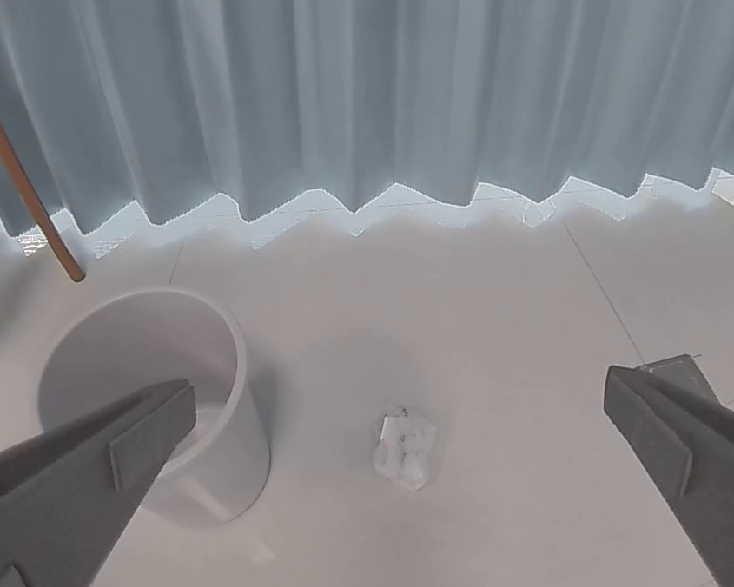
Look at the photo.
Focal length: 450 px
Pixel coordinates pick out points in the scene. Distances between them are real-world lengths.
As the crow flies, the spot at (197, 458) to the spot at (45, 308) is 62 cm.
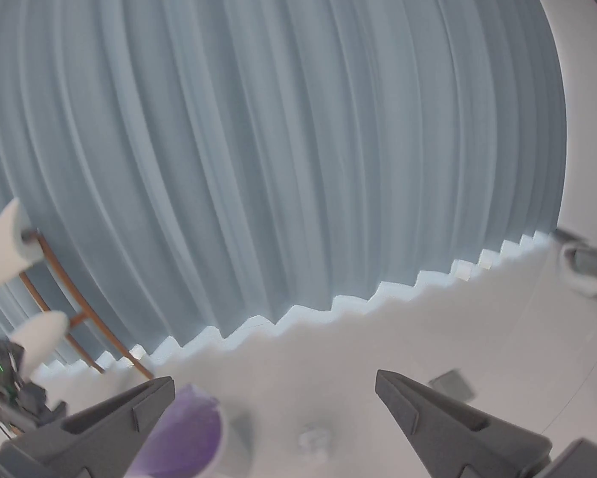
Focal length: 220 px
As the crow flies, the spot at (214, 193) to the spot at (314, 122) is 38 cm.
